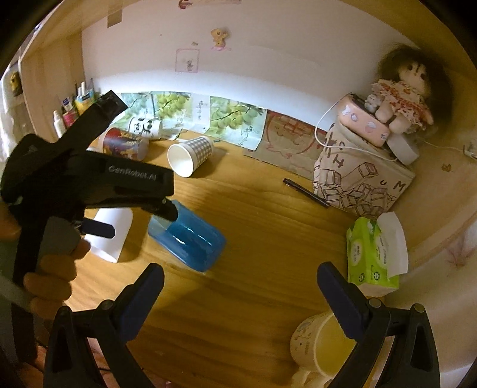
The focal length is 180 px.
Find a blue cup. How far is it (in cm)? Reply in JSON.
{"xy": [187, 238], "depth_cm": 22.5}
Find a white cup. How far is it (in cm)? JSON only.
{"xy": [117, 221], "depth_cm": 22.9}
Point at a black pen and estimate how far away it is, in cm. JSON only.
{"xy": [307, 192], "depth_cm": 36.6}
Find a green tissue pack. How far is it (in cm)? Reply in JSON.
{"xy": [370, 254], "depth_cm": 23.3}
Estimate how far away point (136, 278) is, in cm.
22.9
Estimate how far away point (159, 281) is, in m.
0.098
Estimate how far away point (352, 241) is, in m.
0.285
